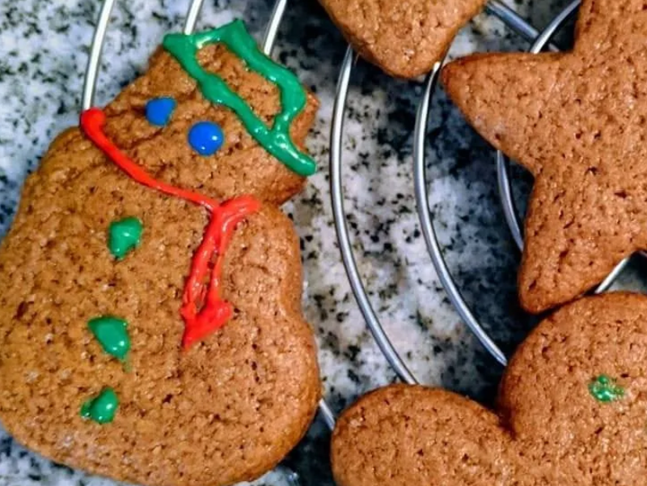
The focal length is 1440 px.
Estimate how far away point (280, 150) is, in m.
0.261
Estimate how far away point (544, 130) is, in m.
0.263
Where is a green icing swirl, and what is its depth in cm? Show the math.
Position in the image: (235, 102)
Opposite edges: (195, 34), (315, 170)
Span in the image = √((315 − 195)² + (170 − 34)²) = 181 px
True span ≈ 3.3 cm
Distance from the camera = focal length × true span / span in the image = 1440 × 3.3 / 181 = 26.3 cm
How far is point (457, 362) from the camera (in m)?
0.283
